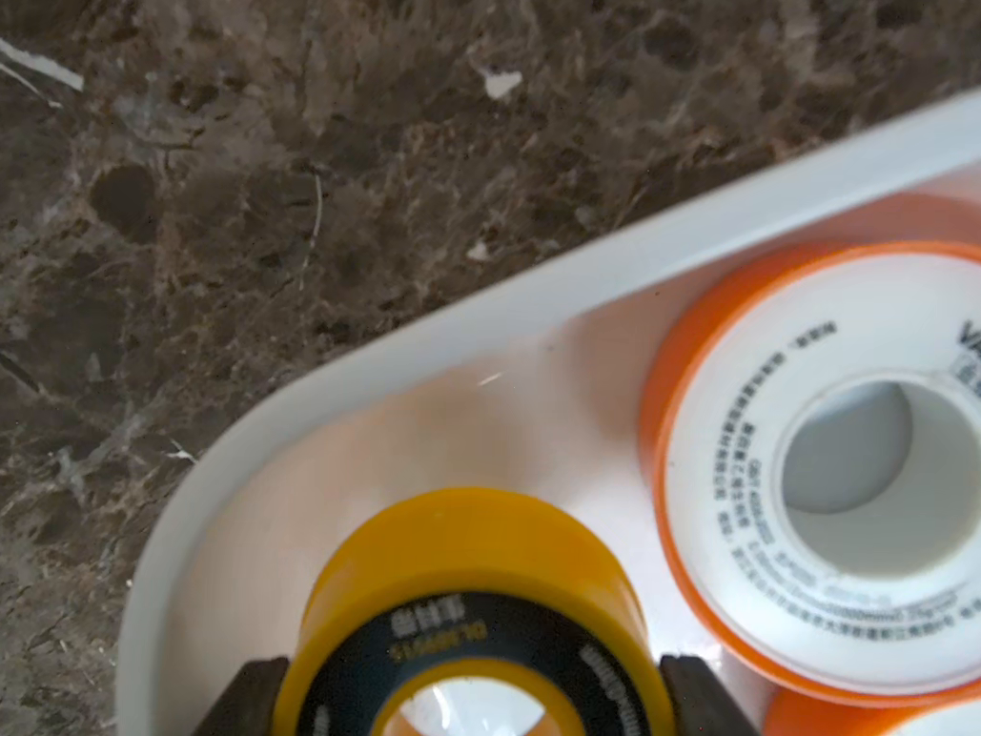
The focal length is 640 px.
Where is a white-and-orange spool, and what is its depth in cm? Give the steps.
Position in the image: (899, 578)
Edges: (885, 244), (904, 702)
Size in pixels = sqrt((904 - 885)**2 + (702 - 244)**2) = 458 px
Physical size ~ 7.1 cm
Depth = focal length * physical size / size in pixels = 640 * 7.1 / 458 = 9.9 cm
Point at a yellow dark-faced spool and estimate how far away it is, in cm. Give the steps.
Position in the image: (473, 585)
Edges: (280, 693), (664, 693)
Size in pixels = 664 - 280 = 384 px
Physical size ~ 4.8 cm
Depth = focal length * physical size / size in pixels = 640 * 4.8 / 384 = 8.0 cm
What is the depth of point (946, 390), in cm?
9.9
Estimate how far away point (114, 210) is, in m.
0.143
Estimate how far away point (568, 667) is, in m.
0.080
